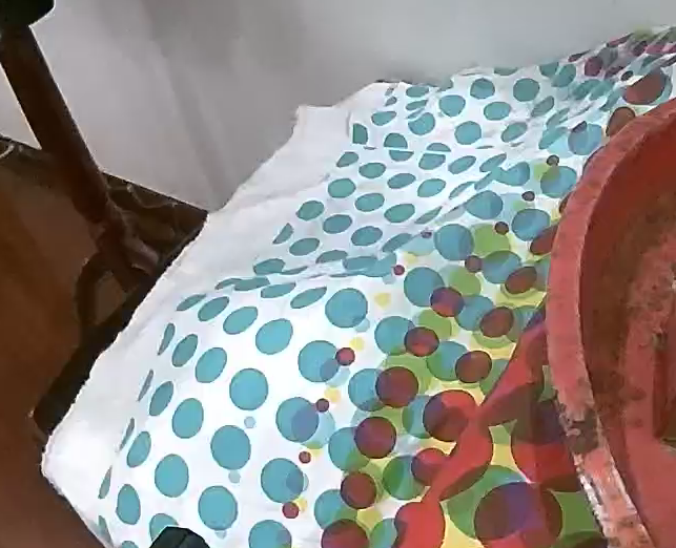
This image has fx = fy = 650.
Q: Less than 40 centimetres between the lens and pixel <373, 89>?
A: No.
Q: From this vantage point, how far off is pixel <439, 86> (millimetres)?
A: 595 millimetres.
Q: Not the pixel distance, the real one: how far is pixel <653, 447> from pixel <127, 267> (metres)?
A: 0.936 metres.
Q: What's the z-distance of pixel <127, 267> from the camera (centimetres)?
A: 100.0 centimetres.
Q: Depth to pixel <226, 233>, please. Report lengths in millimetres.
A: 539 millimetres.
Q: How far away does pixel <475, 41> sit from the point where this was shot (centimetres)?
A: 58.3 centimetres.
